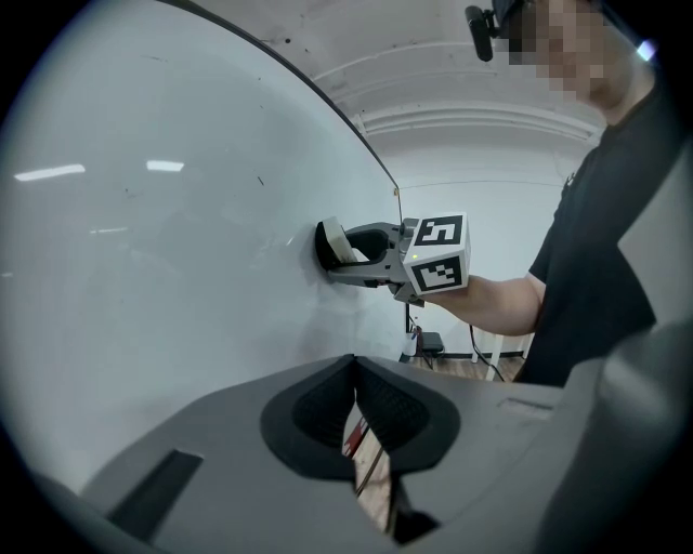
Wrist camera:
**Question:** Check whether the distance from the camera to point (448, 161) is below 780 millimeters.
**Answer:** No

**Question:** Check whether the distance from the camera to the eraser near (338, 242) is below 400 millimeters.
**Answer:** Yes

**Question:** Check whether the distance from the camera to point (331, 292) is below 200 millimeters.
**Answer:** No

**Question:** Check whether the distance from the camera to point (246, 235) is below 300 millimeters.
**Answer:** Yes

**Question:** Check whether the distance from the camera to point (387, 202) is below 300 millimeters.
**Answer:** No

**Question:** Check whether the distance from the camera to point (369, 161) is below 1100 millimeters.
**Answer:** Yes

**Question:** Which is closest to the camera between point (198, 247) and point (327, 222)?
**Answer:** Point (198, 247)

**Question:** Between the eraser near (338, 242) and point (327, 222), how far is it? Use millimetres. No need to be exact.
**Answer:** 35 millimeters

